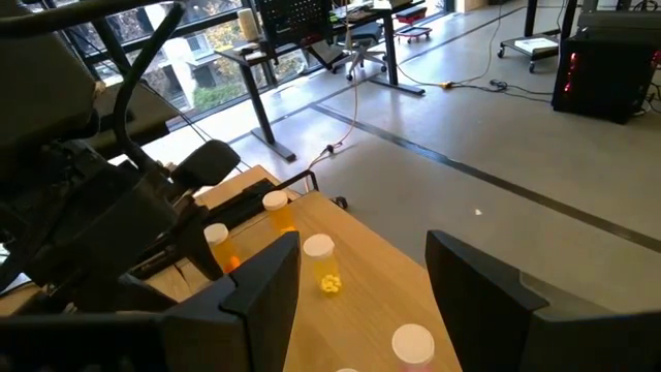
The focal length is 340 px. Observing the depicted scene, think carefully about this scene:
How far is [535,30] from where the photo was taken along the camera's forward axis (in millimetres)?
3546

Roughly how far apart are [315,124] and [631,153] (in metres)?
2.17

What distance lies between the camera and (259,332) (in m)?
0.07

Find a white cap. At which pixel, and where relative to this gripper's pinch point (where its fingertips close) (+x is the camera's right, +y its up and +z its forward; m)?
(413, 343), offset (0.038, -0.080, 0.100)

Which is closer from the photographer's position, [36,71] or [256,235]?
[36,71]

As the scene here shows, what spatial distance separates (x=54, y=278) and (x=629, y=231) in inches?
76.82

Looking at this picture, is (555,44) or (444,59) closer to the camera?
(555,44)

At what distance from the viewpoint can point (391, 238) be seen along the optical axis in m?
1.71

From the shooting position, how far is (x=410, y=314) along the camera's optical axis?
0.29 metres

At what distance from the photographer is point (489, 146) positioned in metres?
2.20

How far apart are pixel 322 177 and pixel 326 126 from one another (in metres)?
0.76

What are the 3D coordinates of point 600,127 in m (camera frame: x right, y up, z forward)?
(1.701, 0.379, 2.137)

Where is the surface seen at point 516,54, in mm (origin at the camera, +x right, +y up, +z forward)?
(1812, 1331, 3344)

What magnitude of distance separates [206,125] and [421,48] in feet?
8.67

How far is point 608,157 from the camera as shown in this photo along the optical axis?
1.90 meters

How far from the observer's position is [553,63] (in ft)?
9.94

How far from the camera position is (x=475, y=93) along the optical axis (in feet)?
9.38
